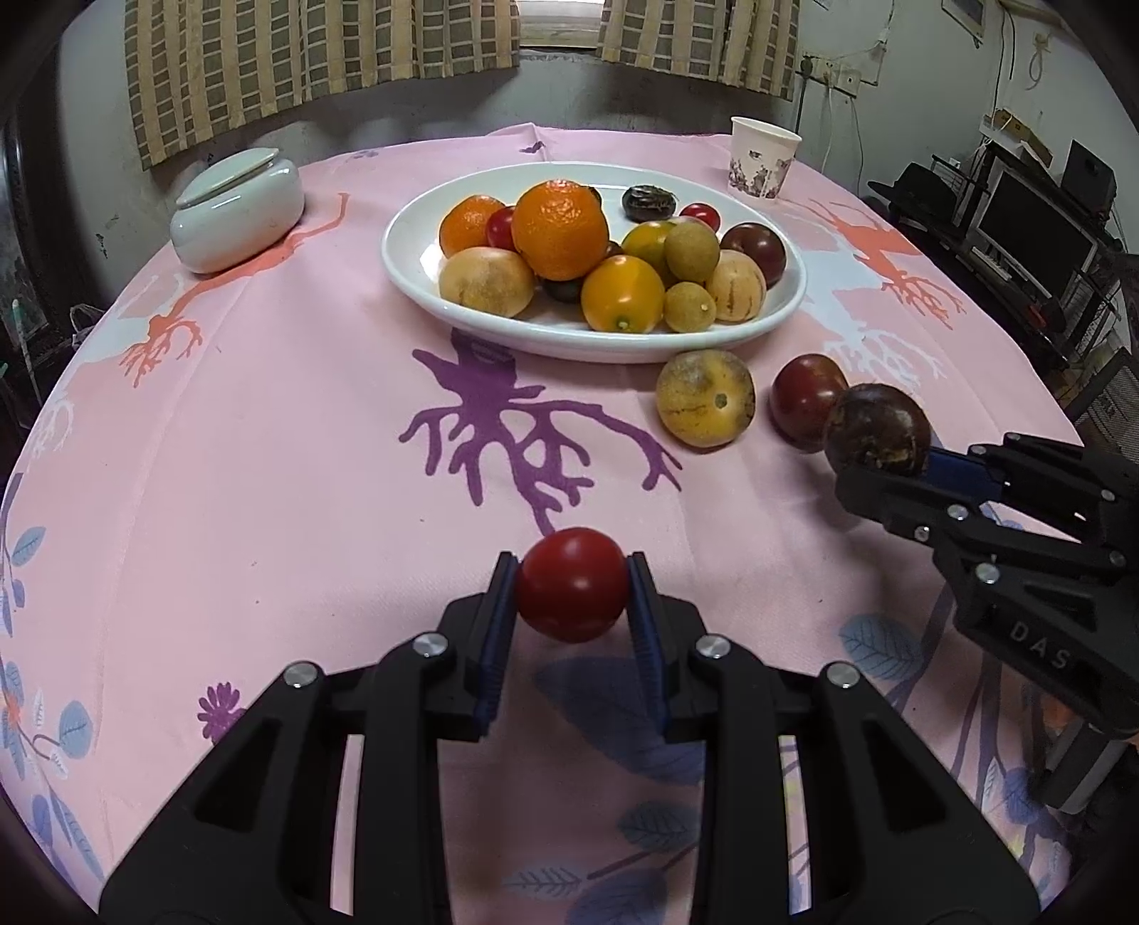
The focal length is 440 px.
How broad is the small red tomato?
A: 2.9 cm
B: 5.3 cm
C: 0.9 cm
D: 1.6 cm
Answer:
A
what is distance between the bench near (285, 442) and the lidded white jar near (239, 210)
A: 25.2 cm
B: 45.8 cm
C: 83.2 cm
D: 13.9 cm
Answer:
A
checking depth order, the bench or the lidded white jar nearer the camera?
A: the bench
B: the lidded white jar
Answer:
A
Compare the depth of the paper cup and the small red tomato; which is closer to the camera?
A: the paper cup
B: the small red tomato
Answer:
B
